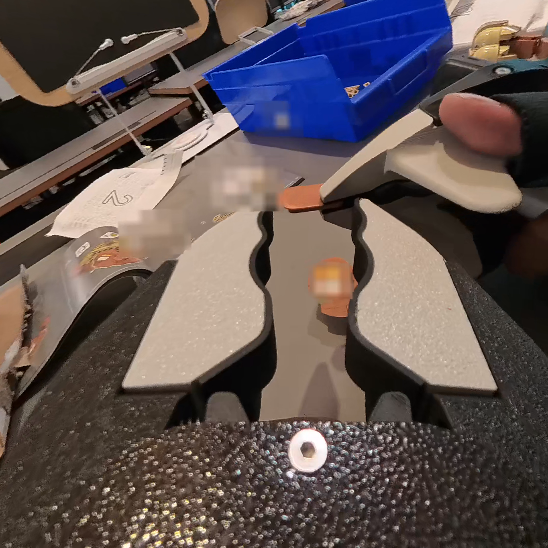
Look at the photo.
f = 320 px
[request] Quick one: how much further out is the surface at [273, 30] than the surface at [437, 121]? Answer in millimeters. Reply in plain English.
[reply] I'd say 1831mm.
[request] Give me the range from the camera to the surface at [211, 396]. Answer in millimeters. Reply in plain English.
[reply] It's 69mm away.
[request] From this vantage point, how far off is the surface at [134, 345]? Answer in millimeters. Reply in plain English.
[reply] The camera is 76mm from the surface at [134, 345].
[request] Please report the distance between the lens and the surface at [464, 464]. Answer in millimeters. Reply in plain English.
[reply] It's 49mm away.
[request] What depth would a depth sensor at the camera report for the surface at [62, 223]? Answer in millimeters. Reply in plain English.
[reply] The surface at [62, 223] sits about 486mm away.
[request] how far is it the surface at [273, 30] to the surface at [211, 396]
Answer in millimeters. Reply in plain English.
[reply] About 2495mm apart.
